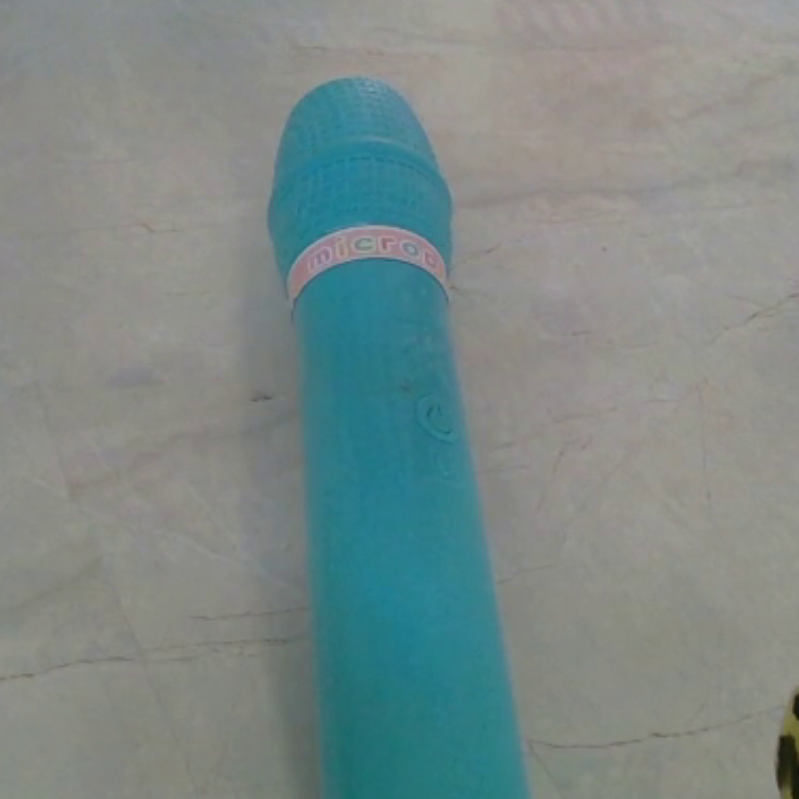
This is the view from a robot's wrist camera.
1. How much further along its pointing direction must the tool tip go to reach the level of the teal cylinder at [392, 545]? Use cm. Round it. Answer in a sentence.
The teal cylinder at [392, 545] lies ahead of the gripper tips, along the gripper axis, by 5 cm.
